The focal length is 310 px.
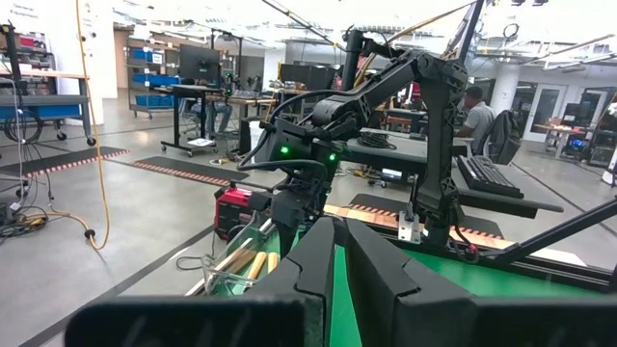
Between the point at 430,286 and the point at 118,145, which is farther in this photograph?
the point at 118,145

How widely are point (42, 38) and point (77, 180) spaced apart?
2736 millimetres

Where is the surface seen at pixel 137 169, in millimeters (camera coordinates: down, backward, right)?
(-82, -3539, -1982)

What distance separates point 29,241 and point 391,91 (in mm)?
2529

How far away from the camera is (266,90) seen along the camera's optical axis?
546.8cm

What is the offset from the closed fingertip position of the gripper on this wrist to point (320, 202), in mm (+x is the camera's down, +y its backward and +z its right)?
(23, -389, 5)

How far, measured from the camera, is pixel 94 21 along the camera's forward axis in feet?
15.631

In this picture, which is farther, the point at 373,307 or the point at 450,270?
the point at 450,270

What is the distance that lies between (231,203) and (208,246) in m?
0.346

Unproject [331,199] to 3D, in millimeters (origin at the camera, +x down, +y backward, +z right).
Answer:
(239, -3298, 209)

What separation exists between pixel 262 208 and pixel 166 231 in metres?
2.107

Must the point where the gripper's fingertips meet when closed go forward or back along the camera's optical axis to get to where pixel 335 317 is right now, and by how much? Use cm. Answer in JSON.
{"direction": "forward", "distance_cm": 37.2}

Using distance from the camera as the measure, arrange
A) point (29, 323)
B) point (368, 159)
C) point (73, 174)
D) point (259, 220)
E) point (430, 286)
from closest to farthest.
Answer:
point (430, 286), point (259, 220), point (368, 159), point (29, 323), point (73, 174)

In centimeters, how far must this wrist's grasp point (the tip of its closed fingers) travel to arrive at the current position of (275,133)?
35.2

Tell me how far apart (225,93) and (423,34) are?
2955mm

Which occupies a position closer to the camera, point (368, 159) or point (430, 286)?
point (430, 286)

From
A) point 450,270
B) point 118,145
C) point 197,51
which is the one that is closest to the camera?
point 450,270

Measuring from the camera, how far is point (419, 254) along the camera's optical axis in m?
0.694

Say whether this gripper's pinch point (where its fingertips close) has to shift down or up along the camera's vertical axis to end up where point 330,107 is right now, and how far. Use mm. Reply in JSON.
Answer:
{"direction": "up", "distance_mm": 125}

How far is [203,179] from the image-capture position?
344.6 centimetres

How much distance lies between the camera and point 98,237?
83.94 inches

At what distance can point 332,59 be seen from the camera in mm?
5428

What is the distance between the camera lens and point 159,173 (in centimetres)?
348.7

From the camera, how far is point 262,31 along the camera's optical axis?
211.16 inches

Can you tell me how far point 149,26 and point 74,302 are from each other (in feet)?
17.095

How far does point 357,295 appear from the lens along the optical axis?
0.277 ft

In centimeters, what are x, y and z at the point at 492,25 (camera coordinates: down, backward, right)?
(-236.5, -484.5, 283.5)
